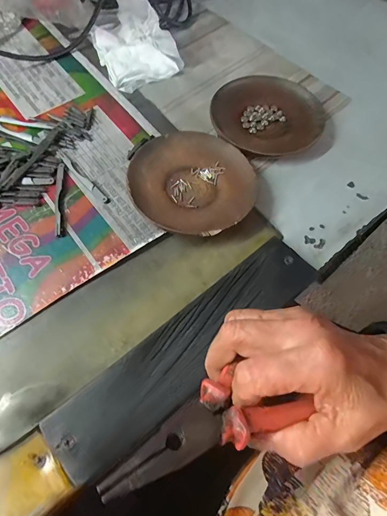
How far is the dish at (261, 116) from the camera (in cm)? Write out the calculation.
Endpoints: (209, 114), (326, 114)
True span ≈ 12.3 cm
Span in the image = 326 − 209 = 117 px
Focal length ≈ 340 px
Distance = focal length × true span / span in the image = 340 × 12.3 / 117 = 35.7 cm
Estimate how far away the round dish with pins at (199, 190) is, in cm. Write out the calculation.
Endpoints: (127, 183), (257, 183)
True span ≈ 12.0 cm
Span in the image = 257 − 127 = 130 px
Distance = focal length × true span / span in the image = 340 × 12.0 / 130 = 31.4 cm
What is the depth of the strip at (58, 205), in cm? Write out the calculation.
Endpoints: (59, 163), (58, 237)
True span ≈ 6.8 cm
Span in the image = √((59 − 58)² + (237 − 163)²) = 74 px
Distance = focal length × true span / span in the image = 340 × 6.8 / 74 = 31.2 cm
